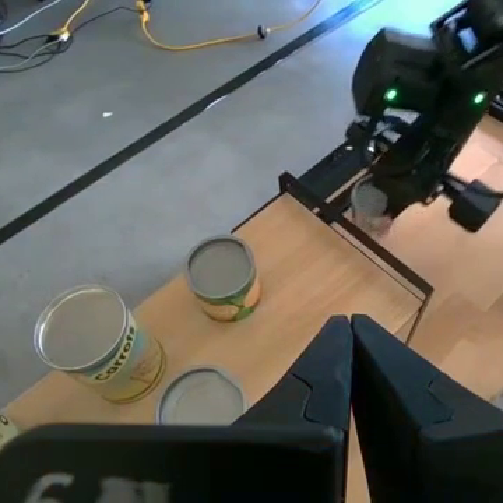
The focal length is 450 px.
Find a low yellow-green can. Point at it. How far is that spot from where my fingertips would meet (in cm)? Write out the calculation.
Where the fingertips would meet: pixel (345, 335), depth ≈ 11.0 cm
Low yellow-green can: pixel (222, 274), depth ≈ 40.9 cm
Ahead = object depth − fingertip depth = 40.9 − 11.0 = 29.9 cm
Right of the fingertips ≈ -8.3 cm
Down from the fingertips ≈ -0.3 cm
Total distance = √(ahead² + right² + down²) = √(29.9² + (-8.3)² + (-0.3)²) = 31.0 cm
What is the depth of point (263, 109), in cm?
207.7
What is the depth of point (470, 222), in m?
0.483
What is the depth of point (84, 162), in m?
1.945
